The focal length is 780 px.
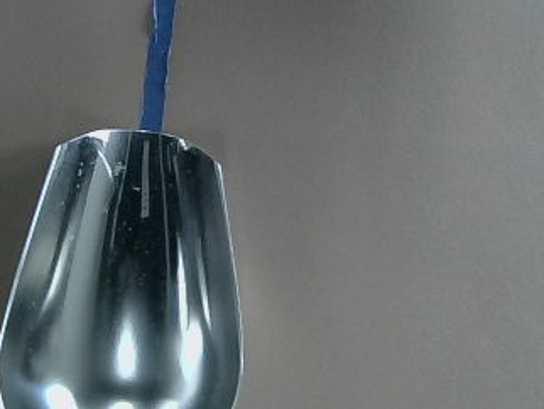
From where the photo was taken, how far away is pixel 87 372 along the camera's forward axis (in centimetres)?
31.1

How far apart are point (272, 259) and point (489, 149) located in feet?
0.362

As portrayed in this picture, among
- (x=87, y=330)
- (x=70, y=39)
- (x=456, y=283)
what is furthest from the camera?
(x=456, y=283)

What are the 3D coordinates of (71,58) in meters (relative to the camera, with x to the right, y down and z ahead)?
(-0.088, -0.065, 0.341)

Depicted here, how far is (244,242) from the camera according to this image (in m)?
0.351

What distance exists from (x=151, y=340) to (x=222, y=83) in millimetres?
117

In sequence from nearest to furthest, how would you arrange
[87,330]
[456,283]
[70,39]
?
[87,330]
[70,39]
[456,283]

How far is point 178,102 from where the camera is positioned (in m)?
0.346

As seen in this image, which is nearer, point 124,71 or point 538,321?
point 124,71

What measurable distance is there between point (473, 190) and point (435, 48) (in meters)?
0.067

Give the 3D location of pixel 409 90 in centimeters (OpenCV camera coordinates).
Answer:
(6.2, -5.1, 35.8)

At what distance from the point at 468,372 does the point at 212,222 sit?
138 millimetres

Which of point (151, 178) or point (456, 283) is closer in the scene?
point (151, 178)

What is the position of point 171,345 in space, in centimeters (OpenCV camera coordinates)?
(-4.1, 5.8, 31.7)

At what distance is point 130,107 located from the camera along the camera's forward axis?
34.4 cm

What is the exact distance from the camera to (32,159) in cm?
33.9

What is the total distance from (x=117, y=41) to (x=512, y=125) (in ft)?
0.598

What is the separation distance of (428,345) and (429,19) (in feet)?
0.484

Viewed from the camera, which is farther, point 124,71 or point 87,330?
point 124,71

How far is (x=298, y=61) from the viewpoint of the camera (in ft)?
1.156

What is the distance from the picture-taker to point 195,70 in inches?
13.66

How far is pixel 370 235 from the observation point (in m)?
0.357

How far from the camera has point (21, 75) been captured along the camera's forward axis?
338 mm
